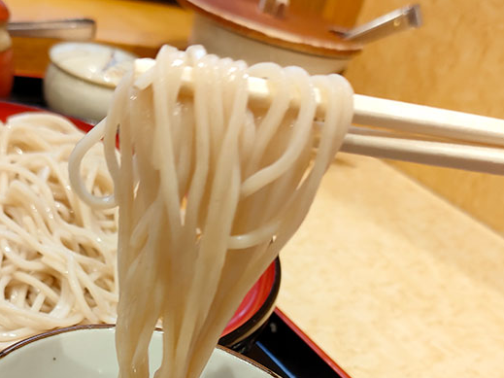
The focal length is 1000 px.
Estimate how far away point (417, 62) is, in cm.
62.0
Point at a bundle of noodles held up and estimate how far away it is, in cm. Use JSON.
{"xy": [191, 290], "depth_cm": 28.9}
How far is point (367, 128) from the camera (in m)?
0.291
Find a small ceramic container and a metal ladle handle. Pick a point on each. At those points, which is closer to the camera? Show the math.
Small ceramic container: pixel (84, 78), depth ≈ 51.3 cm
Metal ladle handle: pixel (55, 28), depth ≈ 57.8 cm
Comparison: 51.3 < 57.8
Closer: small ceramic container
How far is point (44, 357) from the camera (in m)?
0.307
